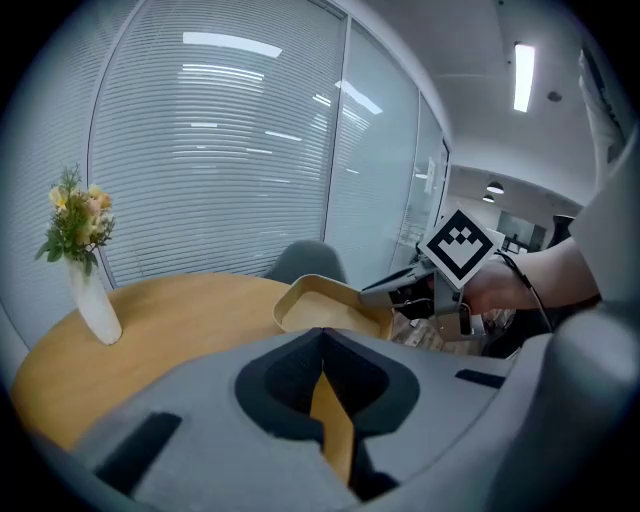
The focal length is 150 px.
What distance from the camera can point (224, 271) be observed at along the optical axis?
60.0 cm

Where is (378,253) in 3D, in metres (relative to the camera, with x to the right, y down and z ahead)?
(0.546, -0.013, 1.382)

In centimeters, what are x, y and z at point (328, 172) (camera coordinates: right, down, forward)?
(4.0, -43.7, 74.0)

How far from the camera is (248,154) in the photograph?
1.610ft

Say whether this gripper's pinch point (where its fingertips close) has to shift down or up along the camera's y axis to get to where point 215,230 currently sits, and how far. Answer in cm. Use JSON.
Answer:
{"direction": "up", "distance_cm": 15.0}

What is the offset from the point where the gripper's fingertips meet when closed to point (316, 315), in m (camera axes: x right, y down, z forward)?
(-0.016, 0.050, 0.136)

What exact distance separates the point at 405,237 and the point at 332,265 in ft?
4.64

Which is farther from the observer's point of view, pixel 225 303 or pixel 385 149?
pixel 385 149

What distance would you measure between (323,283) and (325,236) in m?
0.64

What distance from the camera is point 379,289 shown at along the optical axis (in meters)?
0.20

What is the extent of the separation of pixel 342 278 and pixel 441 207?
314.0cm

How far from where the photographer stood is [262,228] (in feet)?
2.13

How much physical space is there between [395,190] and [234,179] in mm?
1228

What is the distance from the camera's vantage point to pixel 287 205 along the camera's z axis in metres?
0.68

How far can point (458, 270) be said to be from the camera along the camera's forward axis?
0.395ft

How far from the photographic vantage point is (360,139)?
761mm

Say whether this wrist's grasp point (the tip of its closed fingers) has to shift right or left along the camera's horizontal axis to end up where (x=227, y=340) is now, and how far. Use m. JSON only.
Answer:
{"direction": "left", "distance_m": 0.199}

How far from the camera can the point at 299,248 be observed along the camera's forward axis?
0.73m

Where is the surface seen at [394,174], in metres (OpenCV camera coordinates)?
(0.607, -0.666, 1.090)

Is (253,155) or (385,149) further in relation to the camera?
(385,149)

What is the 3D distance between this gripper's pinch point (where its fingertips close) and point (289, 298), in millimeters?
150

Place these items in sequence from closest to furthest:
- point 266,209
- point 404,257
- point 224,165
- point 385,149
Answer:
1. point 224,165
2. point 266,209
3. point 385,149
4. point 404,257

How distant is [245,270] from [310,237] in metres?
0.38

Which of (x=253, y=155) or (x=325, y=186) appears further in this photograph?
(x=325, y=186)

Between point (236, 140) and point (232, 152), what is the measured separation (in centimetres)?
4.9

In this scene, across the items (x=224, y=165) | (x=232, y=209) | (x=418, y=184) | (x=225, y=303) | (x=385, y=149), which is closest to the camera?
(x=225, y=303)

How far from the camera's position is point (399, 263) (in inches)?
74.73
